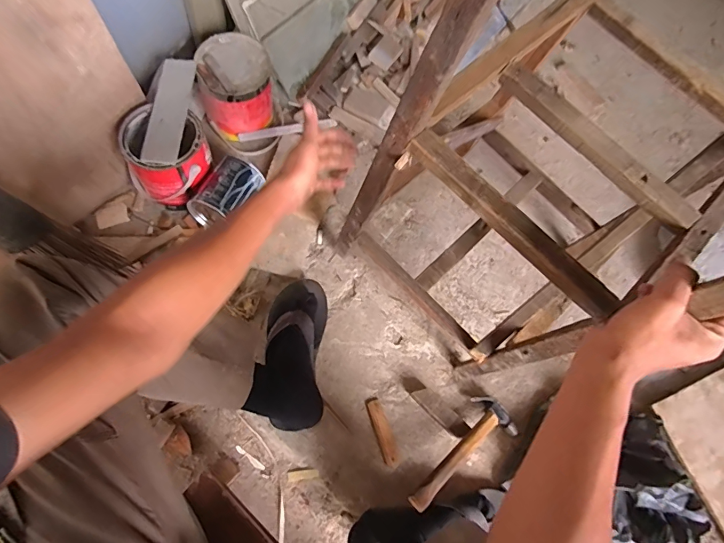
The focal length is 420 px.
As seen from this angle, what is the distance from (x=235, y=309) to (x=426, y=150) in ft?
1.633

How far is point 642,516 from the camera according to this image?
0.762 meters

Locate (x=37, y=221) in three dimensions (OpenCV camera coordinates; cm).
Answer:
(-45.3, -7.0, 55.6)

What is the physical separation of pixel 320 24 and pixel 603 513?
106.1 centimetres

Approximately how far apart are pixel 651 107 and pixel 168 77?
1180 millimetres

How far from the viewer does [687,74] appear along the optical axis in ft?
1.982

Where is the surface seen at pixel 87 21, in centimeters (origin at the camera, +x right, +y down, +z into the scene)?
(-43.8, -39.7, 64.0)

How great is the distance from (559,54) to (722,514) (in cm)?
107.4

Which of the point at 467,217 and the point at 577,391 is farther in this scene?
the point at 467,217

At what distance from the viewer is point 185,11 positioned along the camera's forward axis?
869 millimetres

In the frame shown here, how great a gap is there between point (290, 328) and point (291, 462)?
0.241 metres

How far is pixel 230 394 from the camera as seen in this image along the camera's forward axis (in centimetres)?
61.3

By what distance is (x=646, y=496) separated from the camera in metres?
0.713

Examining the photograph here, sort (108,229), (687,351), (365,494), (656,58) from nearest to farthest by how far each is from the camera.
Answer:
(687,351)
(656,58)
(365,494)
(108,229)

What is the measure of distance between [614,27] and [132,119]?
31.34 inches

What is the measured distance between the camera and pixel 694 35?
1.311m

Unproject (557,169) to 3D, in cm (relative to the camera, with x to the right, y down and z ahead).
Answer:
(46.1, -24.3, 105.1)

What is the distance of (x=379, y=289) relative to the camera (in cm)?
87.1

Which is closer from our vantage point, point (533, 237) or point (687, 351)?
point (687, 351)

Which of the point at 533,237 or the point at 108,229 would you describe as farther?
the point at 108,229

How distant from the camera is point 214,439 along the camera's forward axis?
0.762m

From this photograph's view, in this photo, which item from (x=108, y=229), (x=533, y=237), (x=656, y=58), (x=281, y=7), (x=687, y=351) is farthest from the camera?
(x=281, y=7)

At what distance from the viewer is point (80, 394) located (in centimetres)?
27.8
